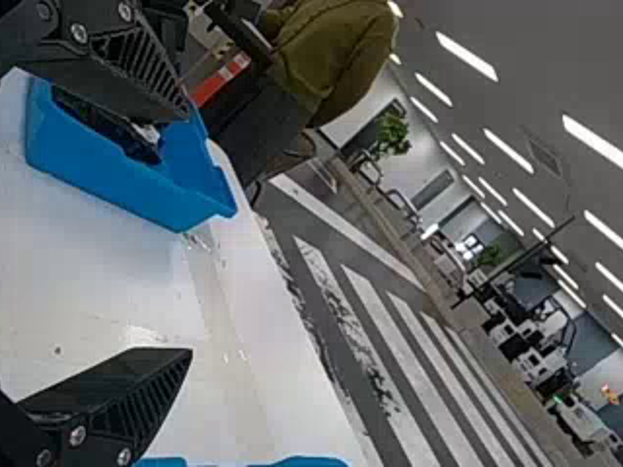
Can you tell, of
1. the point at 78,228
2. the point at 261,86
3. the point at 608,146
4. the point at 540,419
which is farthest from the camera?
the point at 540,419

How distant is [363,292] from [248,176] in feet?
8.230

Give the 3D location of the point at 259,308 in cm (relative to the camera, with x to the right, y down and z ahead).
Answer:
(-6.8, 10.0, 57.2)

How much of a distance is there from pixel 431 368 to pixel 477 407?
33.58 inches

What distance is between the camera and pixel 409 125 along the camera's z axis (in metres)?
6.406

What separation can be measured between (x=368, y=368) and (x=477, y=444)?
1.473 meters

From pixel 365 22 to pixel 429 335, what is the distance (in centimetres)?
408.7

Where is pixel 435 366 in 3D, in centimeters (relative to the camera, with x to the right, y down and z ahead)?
(122.6, 132.1, 410.0)

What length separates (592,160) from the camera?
14.639 feet

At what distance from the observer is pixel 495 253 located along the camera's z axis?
256.68 inches

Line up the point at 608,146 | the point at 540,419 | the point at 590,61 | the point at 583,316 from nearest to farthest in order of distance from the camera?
the point at 590,61 → the point at 608,146 → the point at 540,419 → the point at 583,316

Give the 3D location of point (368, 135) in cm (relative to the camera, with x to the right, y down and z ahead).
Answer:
(88.4, -150.1, 639.9)

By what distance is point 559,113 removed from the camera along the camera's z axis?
4.354 m

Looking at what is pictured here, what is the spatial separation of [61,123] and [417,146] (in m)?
6.505

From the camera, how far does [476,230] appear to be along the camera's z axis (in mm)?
6493

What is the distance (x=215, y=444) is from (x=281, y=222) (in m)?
3.179

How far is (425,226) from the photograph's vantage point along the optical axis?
657.1cm

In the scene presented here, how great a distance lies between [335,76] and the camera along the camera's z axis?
1560 millimetres

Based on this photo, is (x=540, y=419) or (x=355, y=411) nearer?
(x=355, y=411)

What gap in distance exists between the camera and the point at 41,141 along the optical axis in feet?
1.348

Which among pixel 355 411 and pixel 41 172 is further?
pixel 355 411

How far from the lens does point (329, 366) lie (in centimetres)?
239.8

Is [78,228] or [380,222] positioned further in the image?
[380,222]
